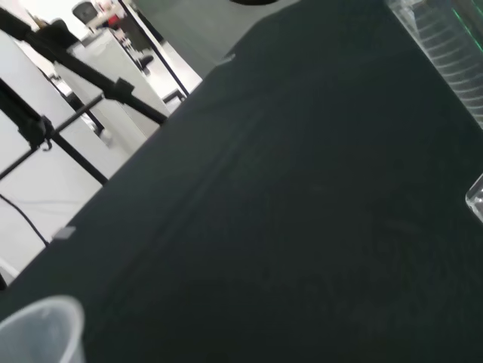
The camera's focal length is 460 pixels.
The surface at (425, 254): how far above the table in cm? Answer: 0.0 centimeters
